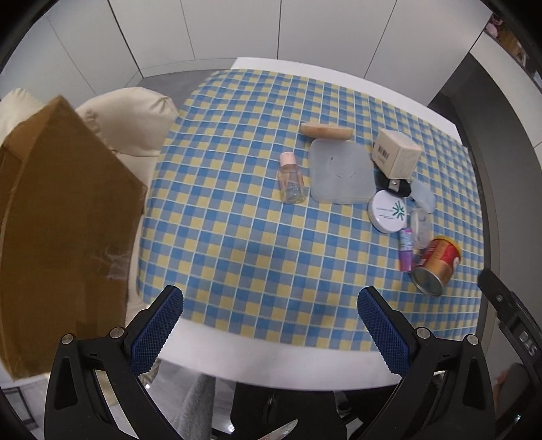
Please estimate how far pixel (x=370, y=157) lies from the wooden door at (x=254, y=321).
I can't tell, because I don't see any wooden door.

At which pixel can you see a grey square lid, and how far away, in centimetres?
(x=340, y=176), 25.0 centimetres

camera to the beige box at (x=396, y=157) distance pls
Roughly 22.0 centimetres.

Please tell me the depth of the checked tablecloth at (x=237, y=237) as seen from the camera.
Roughly 24.3 centimetres.

